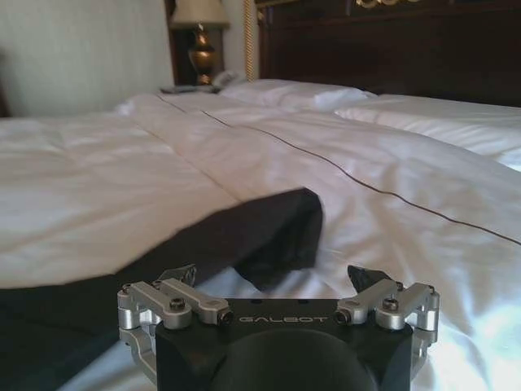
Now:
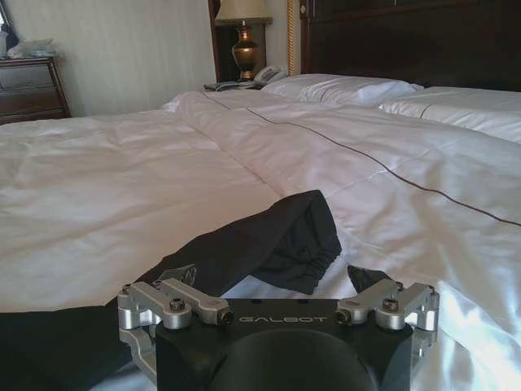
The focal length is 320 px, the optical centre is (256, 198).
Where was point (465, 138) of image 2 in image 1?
[416, 142]
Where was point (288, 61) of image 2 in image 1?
[246, 67]
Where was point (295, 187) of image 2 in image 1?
[254, 192]
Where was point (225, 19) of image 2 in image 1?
[181, 22]
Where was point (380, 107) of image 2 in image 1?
[336, 112]
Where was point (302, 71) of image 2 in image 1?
[260, 76]
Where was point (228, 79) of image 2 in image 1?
[185, 83]
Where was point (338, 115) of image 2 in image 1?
[295, 119]
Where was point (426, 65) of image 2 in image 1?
[378, 74]
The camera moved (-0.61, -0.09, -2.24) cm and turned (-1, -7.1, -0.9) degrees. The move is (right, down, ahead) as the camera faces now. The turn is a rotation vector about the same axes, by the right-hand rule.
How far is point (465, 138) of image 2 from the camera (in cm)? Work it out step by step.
Match in image 1: (416, 142)
Lens distortion: small
Without the rotation = (416, 142) rotated by (1, 7.1, 0.9) degrees = (471, 135)
Shift in x = 471 - 465 = 6 px, too small to triangulate
Estimated depth ~ 66.6 cm
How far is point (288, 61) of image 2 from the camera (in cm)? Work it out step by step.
Match in image 1: (246, 67)
Lens distortion: small
Without the rotation = (246, 67) rotated by (1, 7.1, 0.9) degrees = (288, 60)
Shift in y = 60 - 61 = -1 px, too small to triangulate
Estimated depth ~ 238.6 cm
